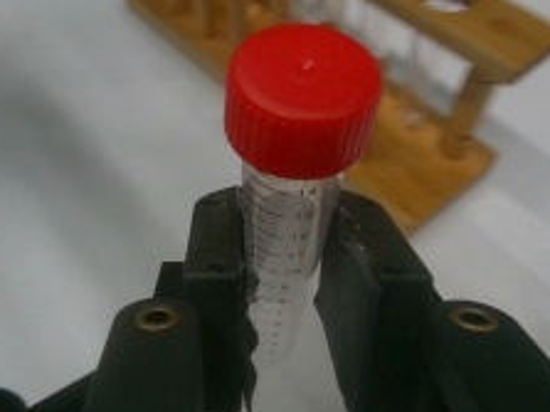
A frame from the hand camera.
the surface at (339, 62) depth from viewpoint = 0.061 metres
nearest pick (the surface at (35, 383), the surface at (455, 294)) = The surface at (35, 383)
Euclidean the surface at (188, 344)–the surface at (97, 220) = 0.205 metres
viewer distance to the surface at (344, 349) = 0.088 metres
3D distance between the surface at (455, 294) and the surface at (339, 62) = 0.202 metres
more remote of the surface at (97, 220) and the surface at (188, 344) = The surface at (97, 220)
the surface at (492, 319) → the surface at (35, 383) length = 0.192 metres
